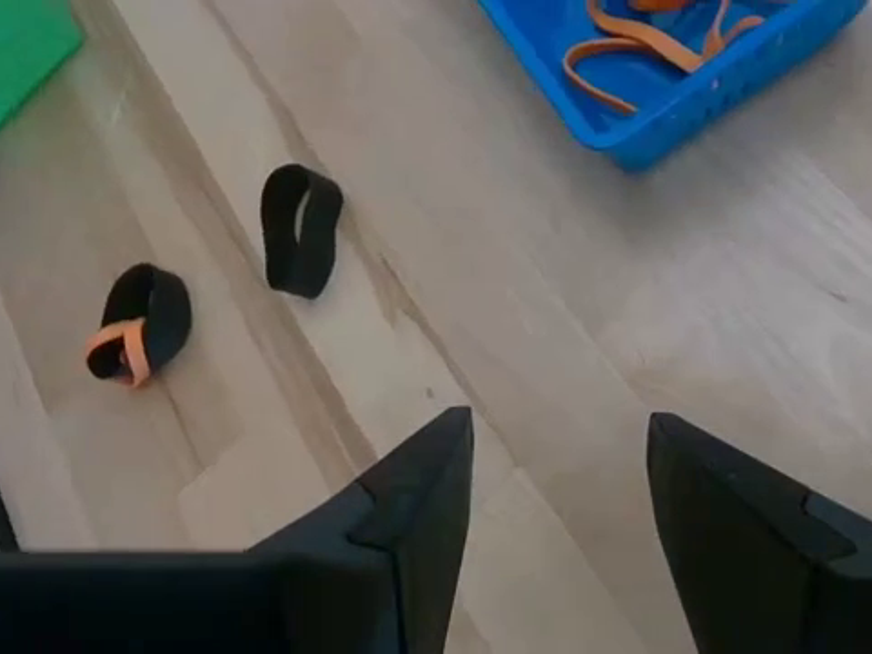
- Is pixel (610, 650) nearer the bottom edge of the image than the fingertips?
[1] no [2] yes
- [2] yes
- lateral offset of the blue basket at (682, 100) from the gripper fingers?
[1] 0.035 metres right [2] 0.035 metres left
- [1] 0.035 metres right
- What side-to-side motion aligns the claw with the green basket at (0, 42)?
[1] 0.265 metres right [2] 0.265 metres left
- [2] 0.265 metres left
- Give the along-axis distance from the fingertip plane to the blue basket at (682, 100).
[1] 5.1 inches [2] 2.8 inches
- [2] 2.8 inches
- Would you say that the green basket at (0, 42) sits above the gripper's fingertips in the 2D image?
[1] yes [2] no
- [1] yes
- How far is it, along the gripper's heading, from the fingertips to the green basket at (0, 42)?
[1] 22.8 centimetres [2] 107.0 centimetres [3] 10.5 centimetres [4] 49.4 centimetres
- [1] 22.8 centimetres
